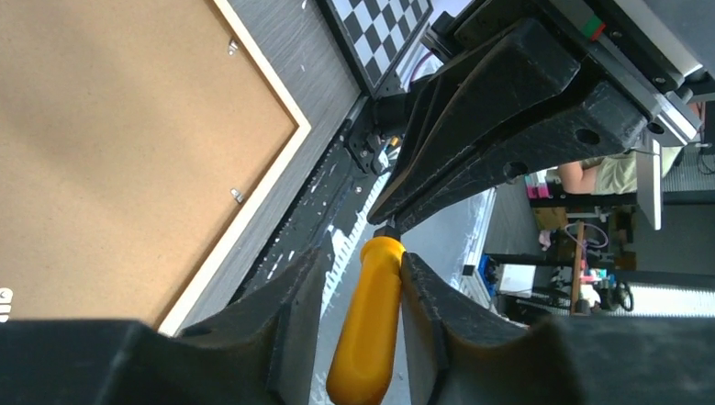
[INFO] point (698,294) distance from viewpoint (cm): 217.6
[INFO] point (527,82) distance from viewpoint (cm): 11.7
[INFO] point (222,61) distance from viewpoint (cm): 40.9
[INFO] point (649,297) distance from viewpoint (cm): 229.7
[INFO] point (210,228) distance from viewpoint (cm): 39.4
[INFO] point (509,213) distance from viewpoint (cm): 332.6
